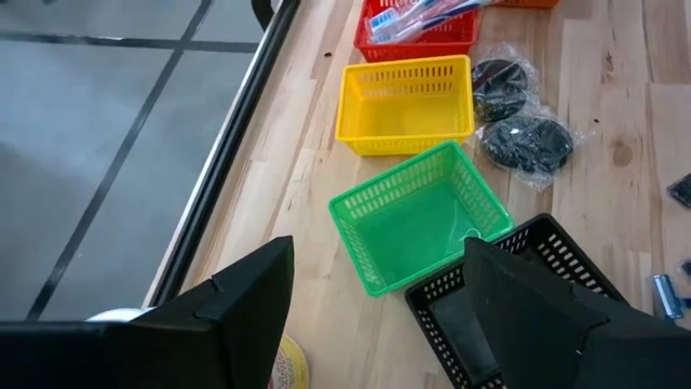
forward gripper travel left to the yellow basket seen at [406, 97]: 386 millimeters
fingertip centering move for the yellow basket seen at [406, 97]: Right: 66 millimeters, then up: 23 millimeters
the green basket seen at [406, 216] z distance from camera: 404 millimeters
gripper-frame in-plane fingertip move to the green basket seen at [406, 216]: Right: 56 millimeters, then down: 102 millimeters
